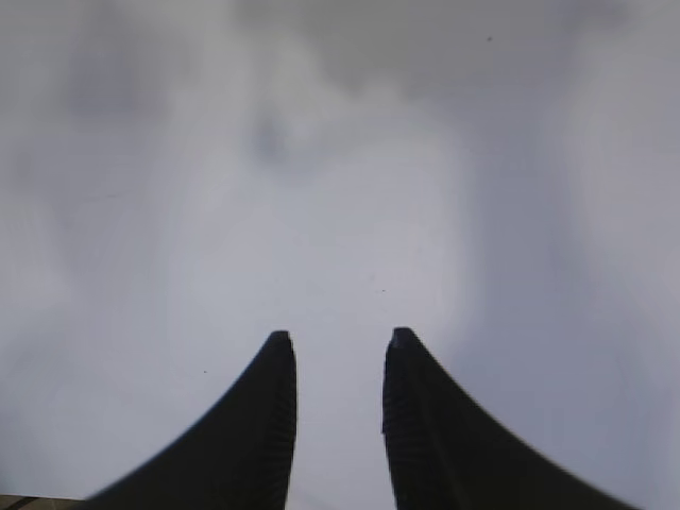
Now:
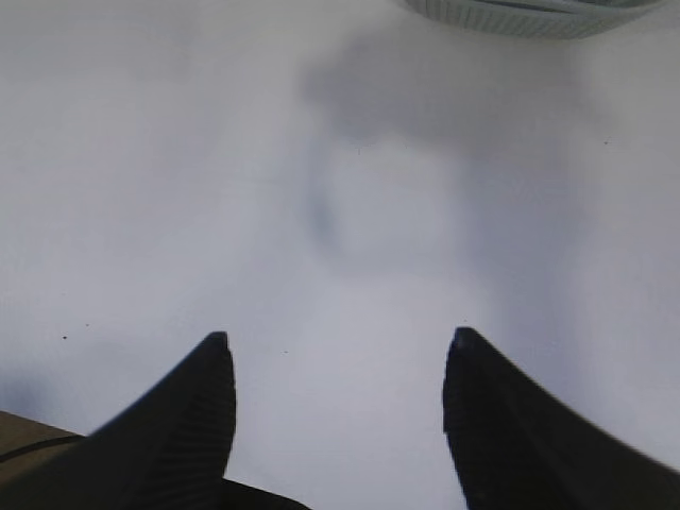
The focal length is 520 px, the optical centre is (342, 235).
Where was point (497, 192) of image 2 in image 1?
[376, 139]
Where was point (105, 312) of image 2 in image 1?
[14, 379]
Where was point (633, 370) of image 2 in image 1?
[584, 296]
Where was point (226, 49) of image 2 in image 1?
[17, 59]
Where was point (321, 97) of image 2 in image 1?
[140, 83]
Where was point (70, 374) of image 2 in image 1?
[8, 445]
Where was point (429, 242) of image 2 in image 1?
[318, 217]
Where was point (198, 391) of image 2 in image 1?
on the gripper
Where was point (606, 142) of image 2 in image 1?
[485, 42]
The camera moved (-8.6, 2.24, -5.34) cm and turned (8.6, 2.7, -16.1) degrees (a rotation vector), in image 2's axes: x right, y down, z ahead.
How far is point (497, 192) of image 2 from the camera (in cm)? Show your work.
Match in image 1: (376, 139)
Lens distortion: small
With the camera's turn undone = (376, 139) rotated by (-8.6, -2.7, 16.1) degrees = (365, 227)
Shift in x = 365 - 497 = -132 px
Pixels from centre = 365 - 342 = 23 px
Depth = (focal length × move right - pixels from centre × move ahead) / shift = (520 × (-8.6) - 23 × (-5.34)) / (-132) = (-4472 - (-122.82)) / (-132) = -4349.18 / (-132) = 32.9 cm
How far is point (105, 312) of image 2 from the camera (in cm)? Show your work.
Match in image 1: (14, 379)
Lens distortion: small
With the camera's turn undone = (14, 379) rotated by (-8.6, -2.7, 16.1) degrees = (-77, 362)
Shift in x = -77 - 105 = -182 px
Pixels from centre = -77 - 342 = -419 px
Depth = (focal length × move right - pixels from centre × move ahead) / shift = (520 × (-8.6) - (-419) × (-5.34)) / (-182) = (-4472 - 2237.46) / (-182) = -6709.46 / (-182) = 36.9 cm
